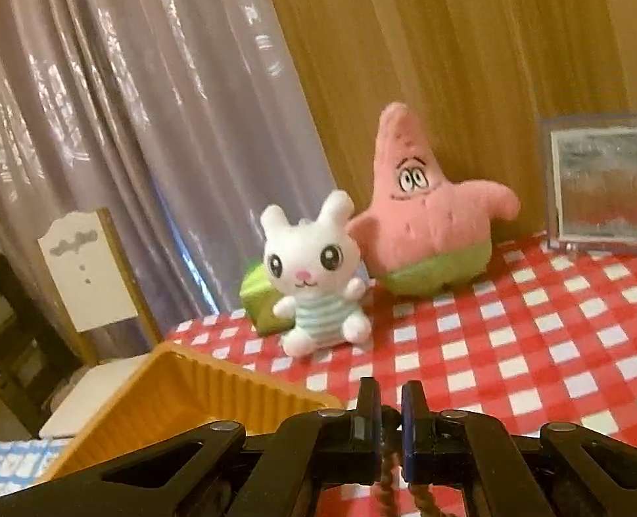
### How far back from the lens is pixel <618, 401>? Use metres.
The camera is 0.358 m from pixel <618, 401>.

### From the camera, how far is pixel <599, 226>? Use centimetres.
55.4 cm from the camera.

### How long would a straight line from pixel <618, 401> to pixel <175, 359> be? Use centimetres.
My estimate is 43.8 cm.

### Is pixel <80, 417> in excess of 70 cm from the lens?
yes

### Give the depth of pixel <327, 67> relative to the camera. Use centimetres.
I'd say 63.3 cm.

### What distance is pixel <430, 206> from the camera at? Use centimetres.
58.5 cm, roughly.

